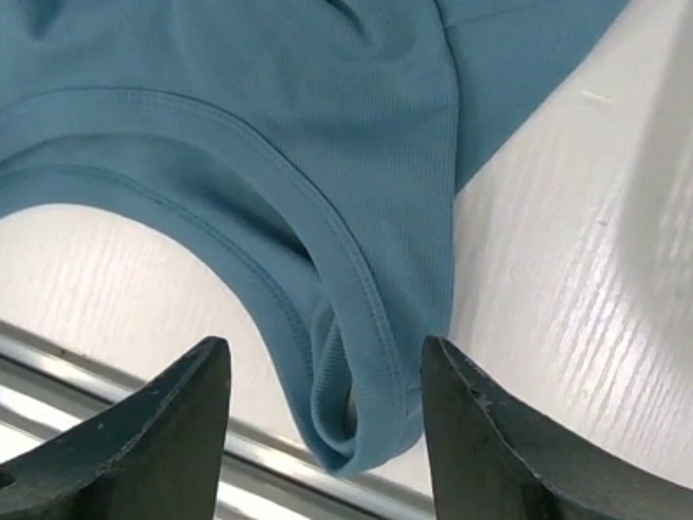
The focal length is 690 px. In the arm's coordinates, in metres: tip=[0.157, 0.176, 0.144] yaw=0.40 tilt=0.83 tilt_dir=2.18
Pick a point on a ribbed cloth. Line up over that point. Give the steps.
Ribbed cloth: pixel (254, 42)
Where the gripper would land: (394, 289)
Offset right in the image ≈ -0.052 m
Offset up in the image ≈ 0.092 m
Image right, in the arm's axes = (cos(yaw), sin(yaw)) = (cos(0.40), sin(0.40)) = (0.921, 0.389)
Image up, in the arm's axes = (-sin(yaw), cos(yaw)) = (-0.389, 0.921)
Move = offset right × image right + offset up × image up = -0.052 × (0.921, 0.389) + 0.092 × (-0.389, 0.921) = (-0.084, 0.065) m
New position = tip + move = (0.157, 0.176) + (-0.084, 0.065) = (0.073, 0.241) m
Length of the move = √((-0.084)² + 0.065²) = 0.106 m
Lined up already (within 0.02 m)? 0.106 ≥ 0.02, so no
